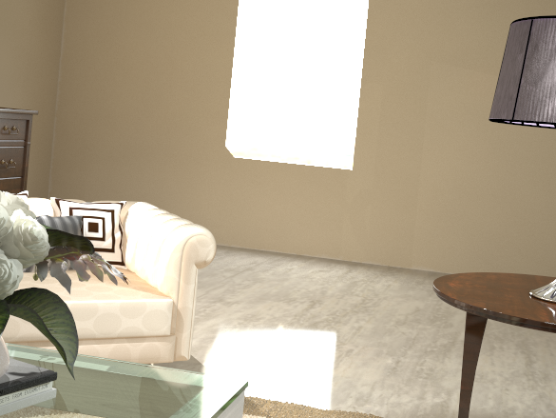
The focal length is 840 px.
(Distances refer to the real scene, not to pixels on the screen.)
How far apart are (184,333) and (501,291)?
37.2 inches

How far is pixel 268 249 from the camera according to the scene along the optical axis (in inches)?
227

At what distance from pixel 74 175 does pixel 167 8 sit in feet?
4.45

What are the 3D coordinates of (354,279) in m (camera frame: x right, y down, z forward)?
(0.45, 0.41, 4.98)

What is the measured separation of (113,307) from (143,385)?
4672 mm

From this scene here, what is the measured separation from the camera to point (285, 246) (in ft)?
18.8

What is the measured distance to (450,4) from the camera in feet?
17.5

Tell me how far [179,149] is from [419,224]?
1729mm

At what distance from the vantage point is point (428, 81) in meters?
5.41

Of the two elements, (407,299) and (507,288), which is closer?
(507,288)

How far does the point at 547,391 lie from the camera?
10.0 feet

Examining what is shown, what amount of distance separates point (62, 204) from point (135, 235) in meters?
0.26

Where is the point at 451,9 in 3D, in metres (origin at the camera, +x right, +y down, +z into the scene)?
(1.13, -1.29, 5.33)

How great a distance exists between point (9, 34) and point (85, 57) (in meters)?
0.68

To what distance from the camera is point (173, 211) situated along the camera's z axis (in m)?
5.91

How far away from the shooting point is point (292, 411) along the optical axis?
259 centimetres

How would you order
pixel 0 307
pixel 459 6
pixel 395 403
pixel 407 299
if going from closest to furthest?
pixel 0 307 → pixel 395 403 → pixel 407 299 → pixel 459 6

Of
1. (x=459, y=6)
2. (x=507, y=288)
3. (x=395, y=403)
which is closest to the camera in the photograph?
(x=507, y=288)

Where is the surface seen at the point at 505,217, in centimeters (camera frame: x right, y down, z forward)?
(146, 6, 536)

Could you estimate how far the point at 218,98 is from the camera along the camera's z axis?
5772 millimetres

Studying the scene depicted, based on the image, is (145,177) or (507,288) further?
(145,177)

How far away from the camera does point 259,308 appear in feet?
13.1

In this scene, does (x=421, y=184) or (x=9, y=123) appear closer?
(x=9, y=123)
